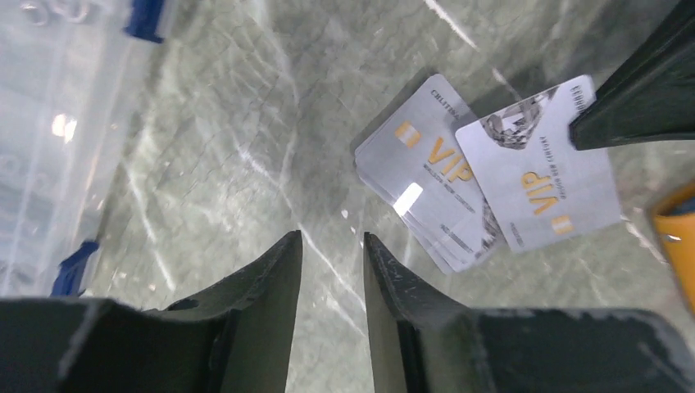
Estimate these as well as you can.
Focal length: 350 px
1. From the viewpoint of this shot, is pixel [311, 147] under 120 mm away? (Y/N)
N.
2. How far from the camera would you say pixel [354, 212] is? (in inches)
7.3
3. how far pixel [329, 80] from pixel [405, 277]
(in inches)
4.1
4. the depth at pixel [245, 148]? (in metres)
0.170
